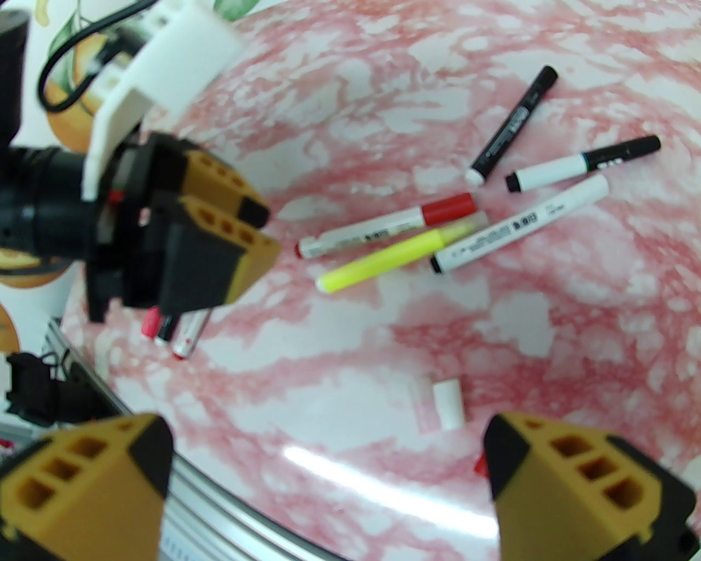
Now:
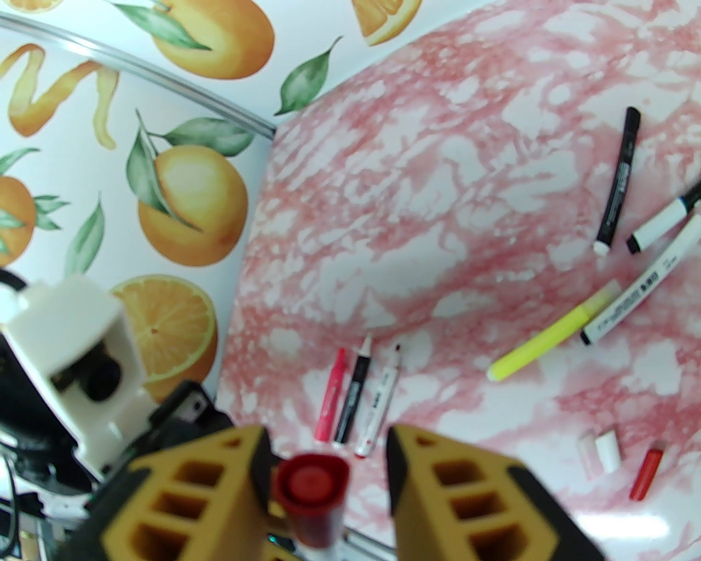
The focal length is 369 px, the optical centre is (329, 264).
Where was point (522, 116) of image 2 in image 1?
[429, 53]
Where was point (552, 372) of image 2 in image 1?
[391, 295]
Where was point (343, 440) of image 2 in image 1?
[166, 337]
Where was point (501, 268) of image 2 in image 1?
[358, 179]
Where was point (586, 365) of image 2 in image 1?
[432, 296]
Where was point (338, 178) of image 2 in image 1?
[233, 84]
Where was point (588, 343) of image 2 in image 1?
[438, 271]
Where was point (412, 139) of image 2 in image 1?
[313, 57]
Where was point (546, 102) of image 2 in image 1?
[458, 47]
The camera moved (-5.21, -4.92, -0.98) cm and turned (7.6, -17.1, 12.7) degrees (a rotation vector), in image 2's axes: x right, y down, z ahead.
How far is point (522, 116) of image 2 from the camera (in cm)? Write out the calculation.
Match in image 1: (429, 53)
Lens distortion: too large to triangulate
Estimated depth ≈ 32.0 cm
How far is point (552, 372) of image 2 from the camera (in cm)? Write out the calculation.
Match in image 1: (391, 295)
Lens distortion: too large to triangulate
Estimated depth ≈ 23.7 cm
